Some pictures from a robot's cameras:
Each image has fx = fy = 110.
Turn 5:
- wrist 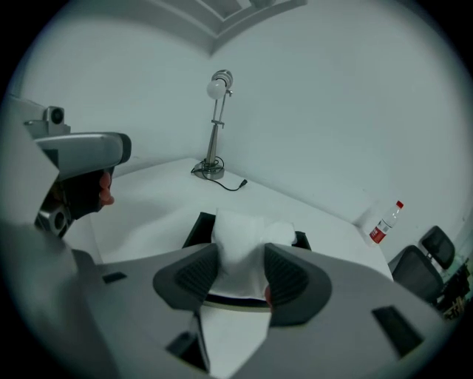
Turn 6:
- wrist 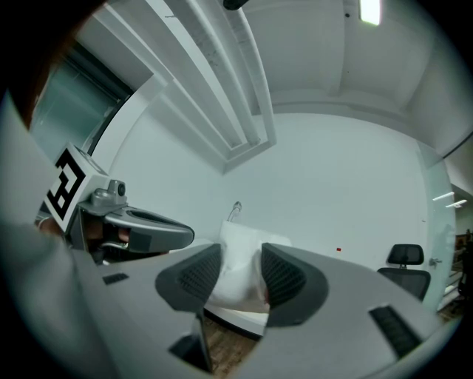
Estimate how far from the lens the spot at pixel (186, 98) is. 71.2 cm.
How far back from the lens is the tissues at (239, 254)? 10.9 cm.
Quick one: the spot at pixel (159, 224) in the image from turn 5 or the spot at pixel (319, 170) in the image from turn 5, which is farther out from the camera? The spot at pixel (319, 170) in the image from turn 5.
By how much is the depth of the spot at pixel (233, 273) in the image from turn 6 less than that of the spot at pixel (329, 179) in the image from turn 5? 31.3 cm.
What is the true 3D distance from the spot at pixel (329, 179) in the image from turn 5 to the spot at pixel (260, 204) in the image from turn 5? 33.5 cm.
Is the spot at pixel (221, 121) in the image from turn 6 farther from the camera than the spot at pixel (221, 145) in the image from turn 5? Yes.
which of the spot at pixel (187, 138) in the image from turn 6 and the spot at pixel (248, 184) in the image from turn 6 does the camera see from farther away The spot at pixel (248, 184) in the image from turn 6.
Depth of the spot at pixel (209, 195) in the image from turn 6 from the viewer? 107.5 cm.
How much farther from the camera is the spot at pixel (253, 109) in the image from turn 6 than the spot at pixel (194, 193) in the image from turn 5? 111.1 cm.
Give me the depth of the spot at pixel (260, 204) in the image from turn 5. 42.3 cm.
